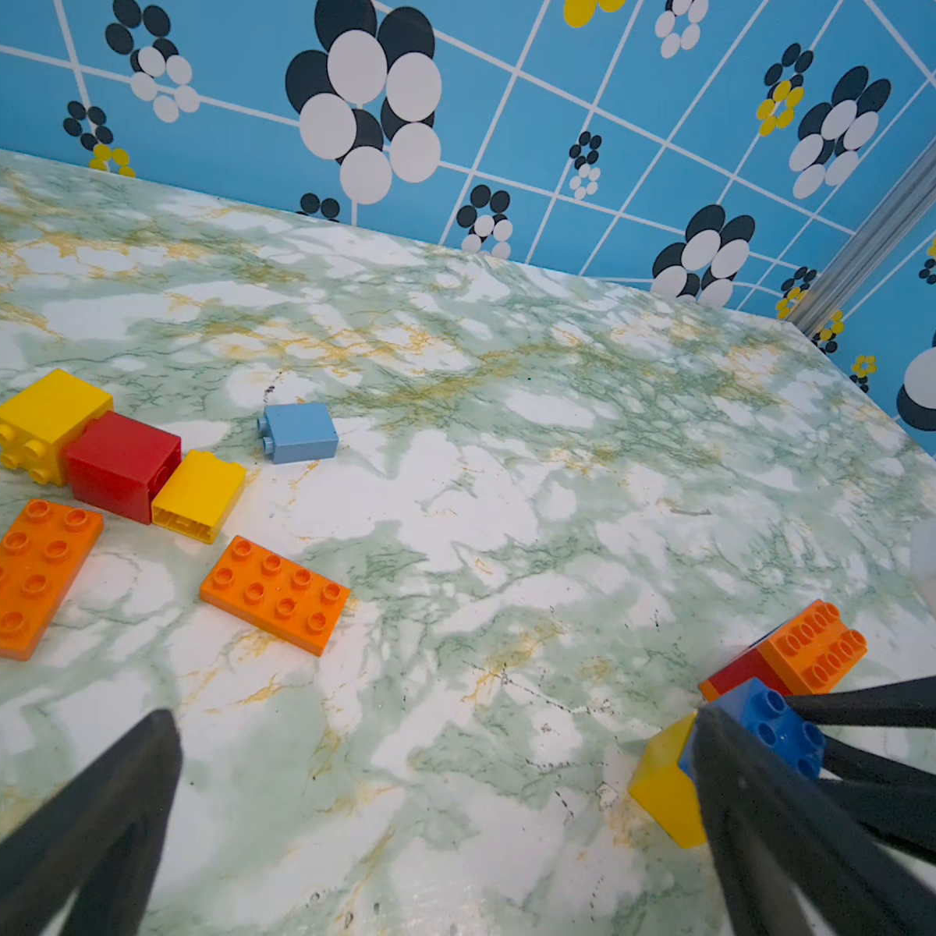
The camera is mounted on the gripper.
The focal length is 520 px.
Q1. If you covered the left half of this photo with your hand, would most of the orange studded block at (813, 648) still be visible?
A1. Yes

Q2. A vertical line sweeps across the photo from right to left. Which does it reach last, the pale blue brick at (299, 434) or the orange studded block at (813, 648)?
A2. The pale blue brick

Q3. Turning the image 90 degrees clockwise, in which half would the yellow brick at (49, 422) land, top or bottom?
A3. Top

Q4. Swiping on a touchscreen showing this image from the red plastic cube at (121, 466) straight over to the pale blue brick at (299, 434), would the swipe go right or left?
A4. Right

